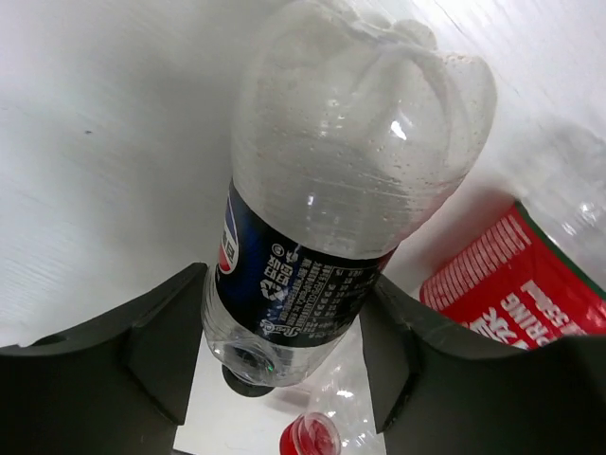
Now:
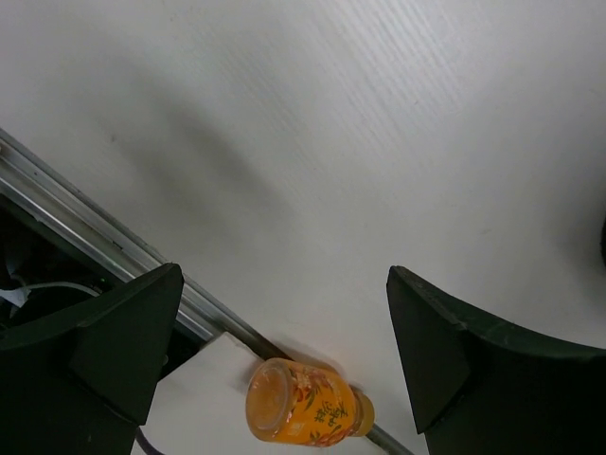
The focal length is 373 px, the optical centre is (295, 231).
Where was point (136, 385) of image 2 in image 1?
on the gripper
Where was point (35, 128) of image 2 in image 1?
out of view
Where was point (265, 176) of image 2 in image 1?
hidden
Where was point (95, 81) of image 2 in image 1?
out of view
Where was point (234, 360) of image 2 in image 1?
out of view
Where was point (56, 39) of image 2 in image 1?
out of view
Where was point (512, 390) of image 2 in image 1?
on the gripper
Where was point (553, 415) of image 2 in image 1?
on the gripper
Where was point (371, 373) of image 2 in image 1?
out of view
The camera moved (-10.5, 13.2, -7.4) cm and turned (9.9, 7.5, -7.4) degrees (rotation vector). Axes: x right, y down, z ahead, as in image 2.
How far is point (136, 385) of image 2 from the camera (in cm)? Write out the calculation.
In image 1: it moves with the camera, so can't triangulate
Depth ≈ 10.8 cm
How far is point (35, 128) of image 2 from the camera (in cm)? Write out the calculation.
In image 1: out of view, so can't triangulate
Depth ≈ 23.5 cm
